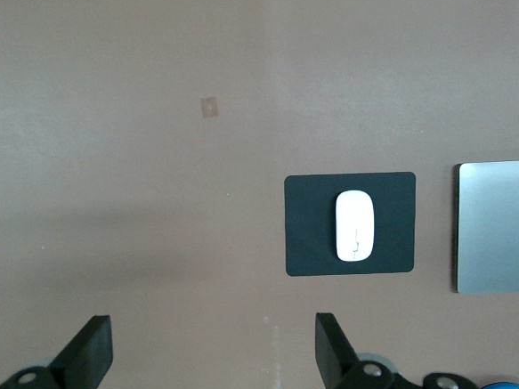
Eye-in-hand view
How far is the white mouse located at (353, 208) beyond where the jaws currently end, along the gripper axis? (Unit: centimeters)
about 36.7 centimetres
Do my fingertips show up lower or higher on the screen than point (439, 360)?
higher
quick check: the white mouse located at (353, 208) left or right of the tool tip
right
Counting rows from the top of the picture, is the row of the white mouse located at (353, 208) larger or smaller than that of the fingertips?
smaller
